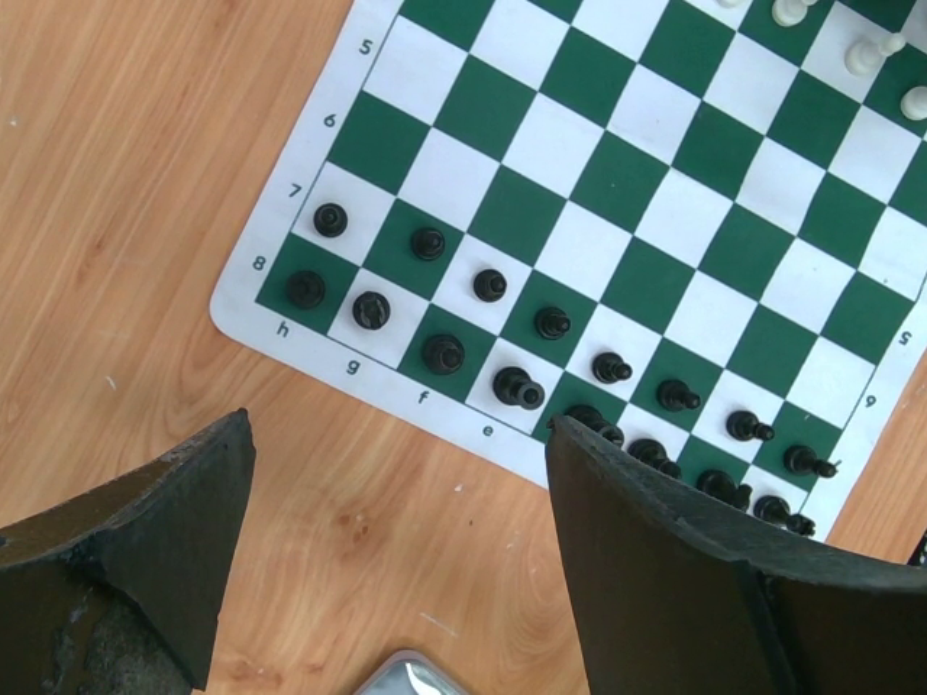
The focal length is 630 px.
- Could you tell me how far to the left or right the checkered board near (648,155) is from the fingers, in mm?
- Right 119mm.
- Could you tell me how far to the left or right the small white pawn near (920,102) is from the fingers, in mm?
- Right 256mm.
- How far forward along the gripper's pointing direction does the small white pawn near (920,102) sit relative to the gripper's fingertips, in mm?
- ~211mm.
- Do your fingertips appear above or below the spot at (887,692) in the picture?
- Above.
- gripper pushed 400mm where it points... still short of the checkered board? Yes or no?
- No.
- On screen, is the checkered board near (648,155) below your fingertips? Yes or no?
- No.
